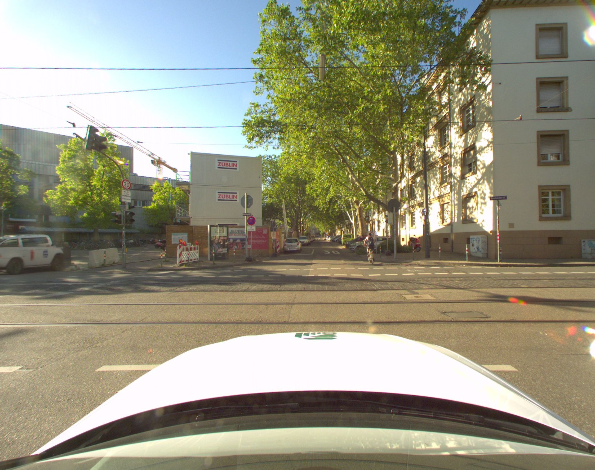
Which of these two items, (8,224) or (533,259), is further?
(8,224)

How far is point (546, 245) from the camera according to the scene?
1416 centimetres

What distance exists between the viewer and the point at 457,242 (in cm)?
1863

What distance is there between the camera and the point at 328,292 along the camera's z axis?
7.33 metres

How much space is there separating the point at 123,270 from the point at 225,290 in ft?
31.3

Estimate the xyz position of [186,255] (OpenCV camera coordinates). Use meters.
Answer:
(-5.92, 1.11, 14.26)

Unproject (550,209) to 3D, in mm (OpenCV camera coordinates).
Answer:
(15051, -1471, 14370)

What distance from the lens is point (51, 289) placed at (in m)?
8.88

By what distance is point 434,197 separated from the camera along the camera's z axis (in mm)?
22230

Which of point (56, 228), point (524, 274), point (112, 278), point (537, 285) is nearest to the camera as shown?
point (537, 285)

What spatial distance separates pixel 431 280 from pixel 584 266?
9.64 meters

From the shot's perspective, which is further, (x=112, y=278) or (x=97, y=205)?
(x=97, y=205)

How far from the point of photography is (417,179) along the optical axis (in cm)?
2634

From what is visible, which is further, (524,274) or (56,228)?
(56,228)

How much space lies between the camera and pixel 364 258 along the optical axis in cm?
1790

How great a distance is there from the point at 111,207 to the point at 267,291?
37.2m

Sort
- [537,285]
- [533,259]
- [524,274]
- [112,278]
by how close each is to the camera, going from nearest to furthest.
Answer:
[537,285] → [524,274] → [112,278] → [533,259]

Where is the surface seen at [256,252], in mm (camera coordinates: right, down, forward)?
(-3391, 1400, 21612)

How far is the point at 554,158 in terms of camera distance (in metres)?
14.6

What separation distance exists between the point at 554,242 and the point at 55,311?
73.2 ft

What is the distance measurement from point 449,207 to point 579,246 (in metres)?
7.89

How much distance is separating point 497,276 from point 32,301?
14.6 m

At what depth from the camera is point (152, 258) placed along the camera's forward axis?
20721 mm
